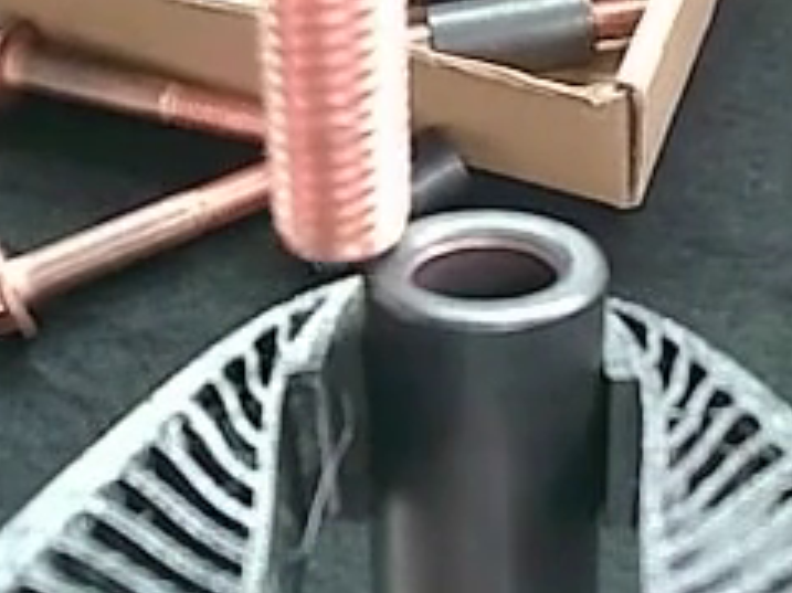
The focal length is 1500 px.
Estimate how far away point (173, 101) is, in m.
0.343
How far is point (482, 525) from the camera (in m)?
0.123
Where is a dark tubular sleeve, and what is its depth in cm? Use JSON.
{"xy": [485, 505], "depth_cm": 12.2}
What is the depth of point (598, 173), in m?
0.319
